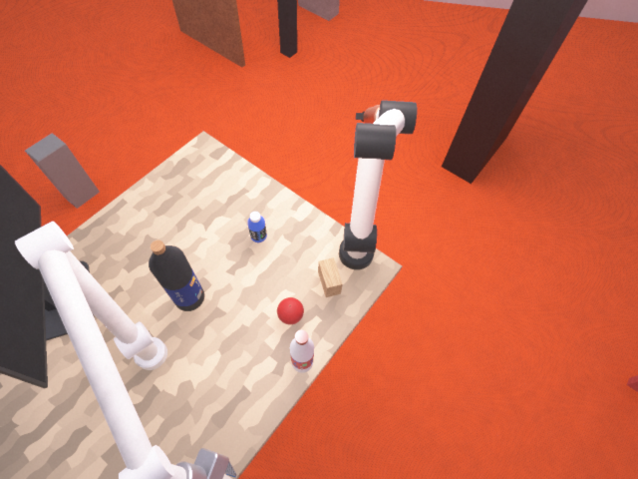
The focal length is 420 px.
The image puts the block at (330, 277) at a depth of 1.19 m.
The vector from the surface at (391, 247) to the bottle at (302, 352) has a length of 1.16 m.
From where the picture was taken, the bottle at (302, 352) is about 0.99 m away.
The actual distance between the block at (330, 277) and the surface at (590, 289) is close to 1.48 m.
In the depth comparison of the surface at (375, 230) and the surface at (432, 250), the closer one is the surface at (375, 230).
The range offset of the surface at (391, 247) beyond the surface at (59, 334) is 0.91 m.
